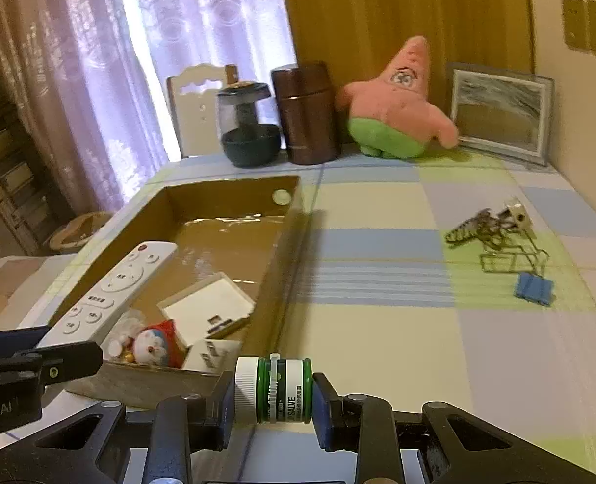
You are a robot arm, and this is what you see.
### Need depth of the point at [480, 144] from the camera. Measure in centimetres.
Estimated at 63.4 centimeters.

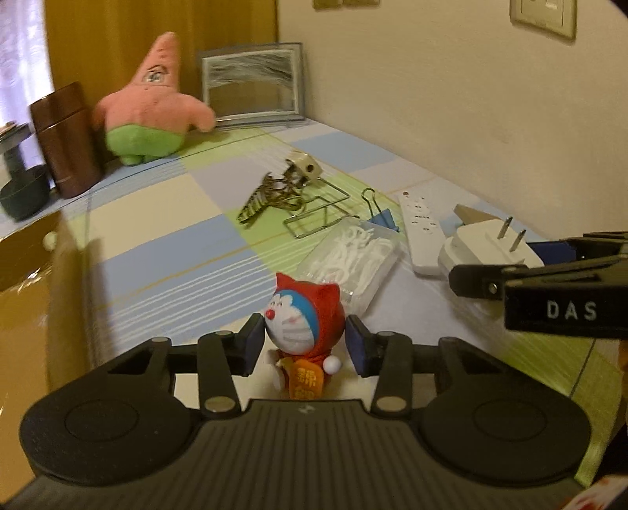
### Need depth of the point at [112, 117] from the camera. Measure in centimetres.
Estimated at 38.1 centimeters.

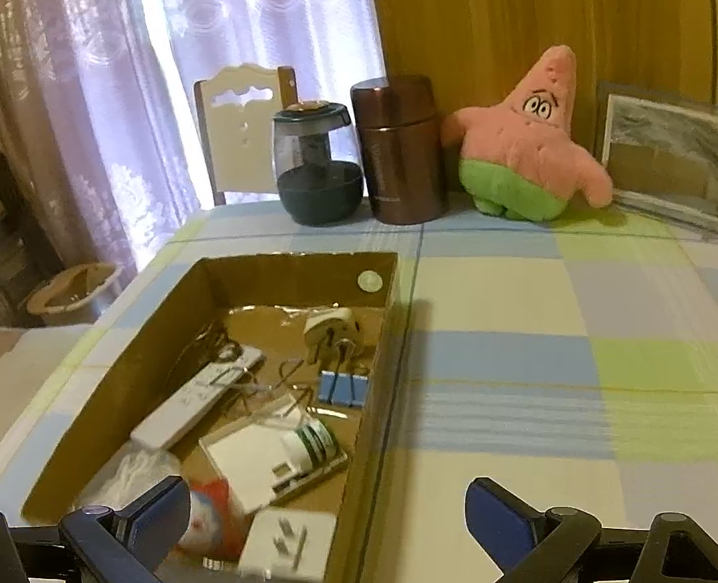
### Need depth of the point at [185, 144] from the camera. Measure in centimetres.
Estimated at 162.6 centimeters.

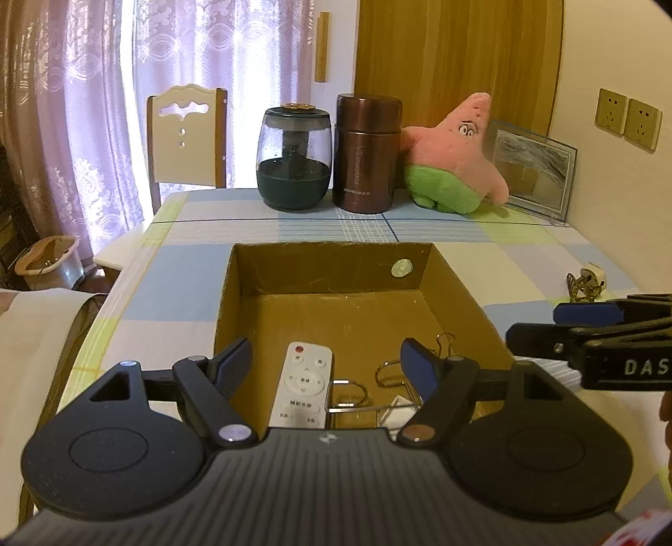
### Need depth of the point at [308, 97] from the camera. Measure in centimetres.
Estimated at 121.6 centimeters.

